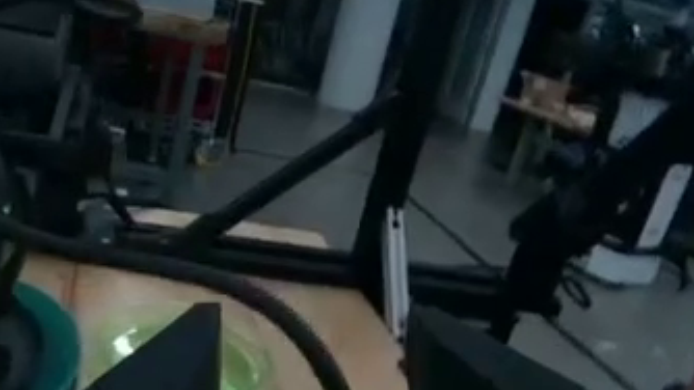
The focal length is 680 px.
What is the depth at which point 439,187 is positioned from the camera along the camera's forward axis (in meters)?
5.073

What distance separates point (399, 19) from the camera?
5.727 metres

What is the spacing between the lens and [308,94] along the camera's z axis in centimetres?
568.1

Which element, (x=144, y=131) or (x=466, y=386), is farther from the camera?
(x=144, y=131)

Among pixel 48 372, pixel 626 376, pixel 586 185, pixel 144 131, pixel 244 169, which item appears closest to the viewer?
pixel 48 372

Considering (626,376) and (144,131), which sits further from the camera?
(144,131)

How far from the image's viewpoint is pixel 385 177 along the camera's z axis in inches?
31.34

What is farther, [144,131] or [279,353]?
[144,131]

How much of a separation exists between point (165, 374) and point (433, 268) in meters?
0.856

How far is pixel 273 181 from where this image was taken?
2.490ft

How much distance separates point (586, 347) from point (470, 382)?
3.558m

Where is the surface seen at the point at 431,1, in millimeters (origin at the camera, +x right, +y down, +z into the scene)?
(86, -204, 736)

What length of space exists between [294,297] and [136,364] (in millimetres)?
688

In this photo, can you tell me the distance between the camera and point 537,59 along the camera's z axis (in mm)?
5972

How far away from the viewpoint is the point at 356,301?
797 millimetres

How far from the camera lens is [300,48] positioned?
18.225 ft

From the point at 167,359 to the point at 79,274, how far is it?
2.103ft

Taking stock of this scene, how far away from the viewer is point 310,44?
556.1 cm

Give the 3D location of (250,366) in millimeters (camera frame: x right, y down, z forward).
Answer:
(-87, 153, 588)

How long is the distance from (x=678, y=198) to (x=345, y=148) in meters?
4.172

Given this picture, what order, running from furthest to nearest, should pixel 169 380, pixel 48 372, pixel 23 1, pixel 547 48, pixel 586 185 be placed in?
pixel 547 48 → pixel 586 185 → pixel 48 372 → pixel 23 1 → pixel 169 380

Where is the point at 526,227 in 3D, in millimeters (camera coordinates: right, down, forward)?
(224, 42, 886)
